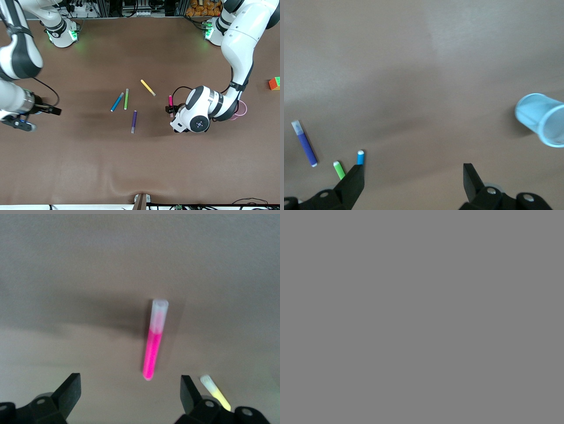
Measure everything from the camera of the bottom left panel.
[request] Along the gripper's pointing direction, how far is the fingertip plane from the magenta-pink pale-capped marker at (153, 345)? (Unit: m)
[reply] 0.040 m.
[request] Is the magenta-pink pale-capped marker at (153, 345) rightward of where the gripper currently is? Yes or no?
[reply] Yes.
